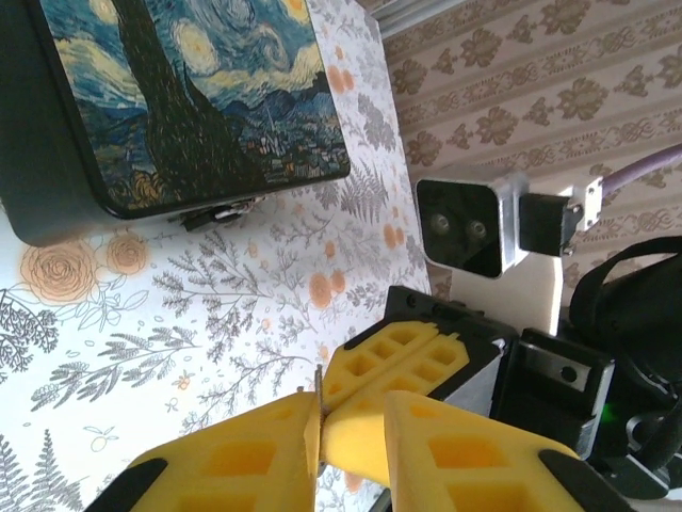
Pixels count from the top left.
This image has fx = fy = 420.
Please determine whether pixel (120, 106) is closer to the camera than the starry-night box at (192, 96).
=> yep
